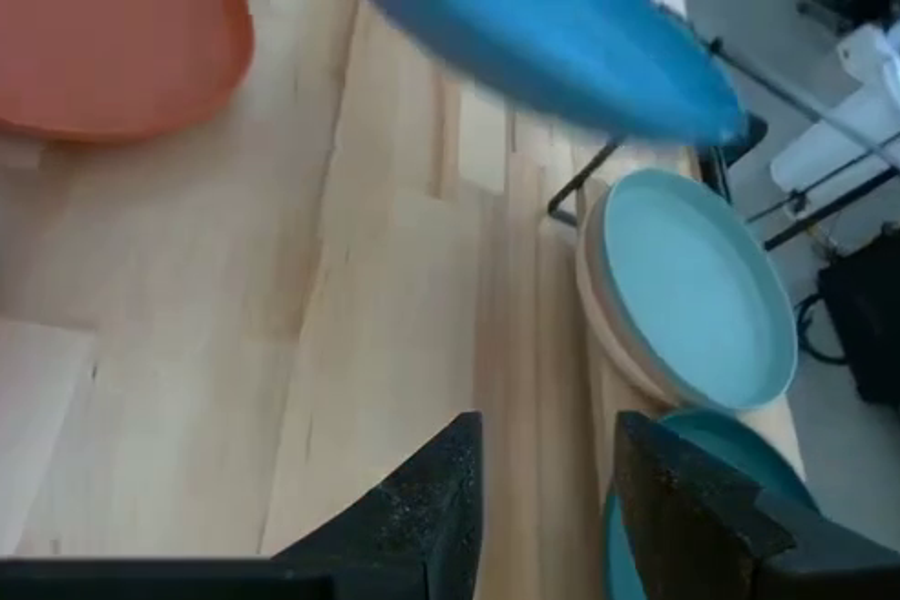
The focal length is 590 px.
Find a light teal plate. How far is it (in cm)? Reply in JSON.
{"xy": [705, 307], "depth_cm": 46.2}
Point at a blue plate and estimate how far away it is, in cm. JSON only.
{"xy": [732, 444], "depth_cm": 43.5}
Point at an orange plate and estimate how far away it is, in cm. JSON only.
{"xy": [108, 72], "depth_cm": 33.3}
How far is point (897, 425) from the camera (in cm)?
248.5
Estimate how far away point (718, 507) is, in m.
0.070
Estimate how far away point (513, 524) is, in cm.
36.2
